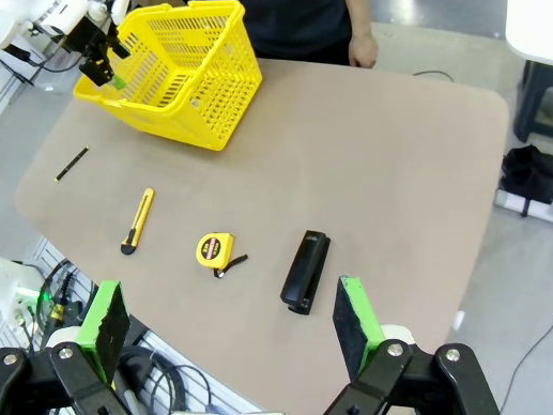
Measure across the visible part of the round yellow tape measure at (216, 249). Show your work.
Real size ≈ 6.8 cm
Opposite edges: (206, 235), (229, 268)
Size in the image = √((229 − 206)² + (268 − 235)²) = 40 px
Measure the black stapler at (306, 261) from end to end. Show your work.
Real size ≈ 11.7 cm
Opposite edges: (292, 310), (316, 231)
Size in the image = √((316 − 292)² + (310 − 231)²) = 83 px
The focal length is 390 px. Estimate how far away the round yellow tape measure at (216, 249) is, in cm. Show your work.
Depth = focal length × real size / size in the image = 390 × 6.8 / 40 = 66.3 cm
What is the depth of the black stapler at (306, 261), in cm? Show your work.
Depth = focal length × real size / size in the image = 390 × 11.7 / 83 = 55.0 cm
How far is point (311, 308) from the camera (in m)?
0.529
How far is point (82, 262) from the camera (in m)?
0.804
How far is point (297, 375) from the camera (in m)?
0.489
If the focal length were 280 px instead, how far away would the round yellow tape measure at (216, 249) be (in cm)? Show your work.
Depth = focal length × real size / size in the image = 280 × 6.8 / 40 = 47.6 cm
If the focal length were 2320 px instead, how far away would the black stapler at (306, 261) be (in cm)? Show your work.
Depth = focal length × real size / size in the image = 2320 × 11.7 / 83 = 327.0 cm
